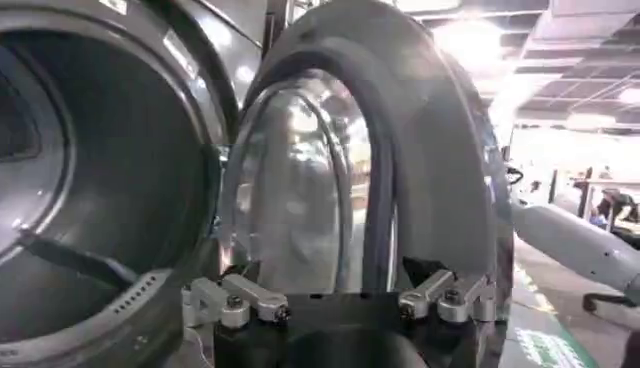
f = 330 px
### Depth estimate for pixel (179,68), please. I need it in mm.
489 mm

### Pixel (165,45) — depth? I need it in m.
0.468 m

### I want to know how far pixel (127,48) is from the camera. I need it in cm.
41.7 cm

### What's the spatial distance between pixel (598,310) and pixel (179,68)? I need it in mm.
2435 mm

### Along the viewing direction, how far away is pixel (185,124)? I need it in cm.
52.4 cm

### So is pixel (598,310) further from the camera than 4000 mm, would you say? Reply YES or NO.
NO

